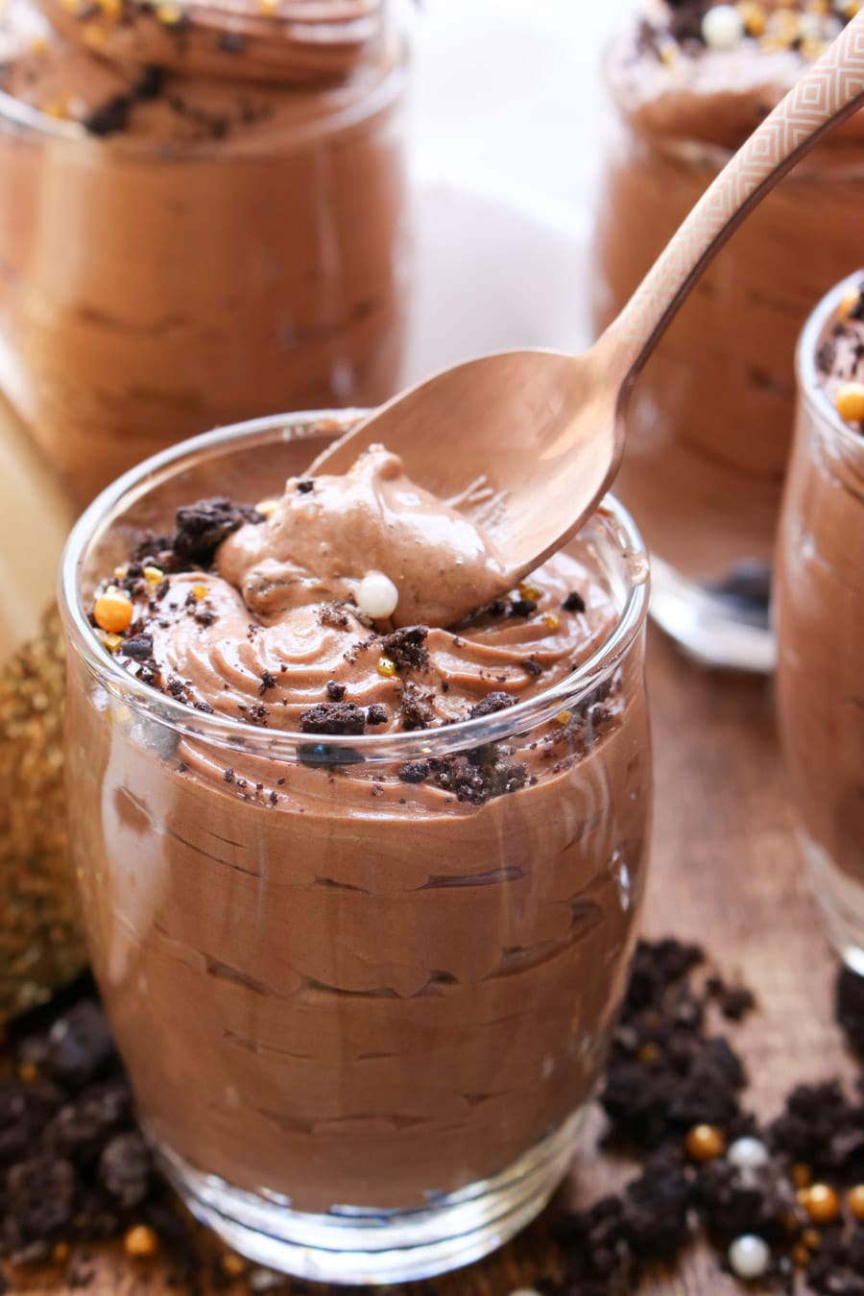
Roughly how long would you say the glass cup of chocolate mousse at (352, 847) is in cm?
9.2 cm
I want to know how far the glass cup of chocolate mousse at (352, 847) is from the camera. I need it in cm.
24.0 cm
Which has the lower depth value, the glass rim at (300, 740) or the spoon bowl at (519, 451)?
The glass rim
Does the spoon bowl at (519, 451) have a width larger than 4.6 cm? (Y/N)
N
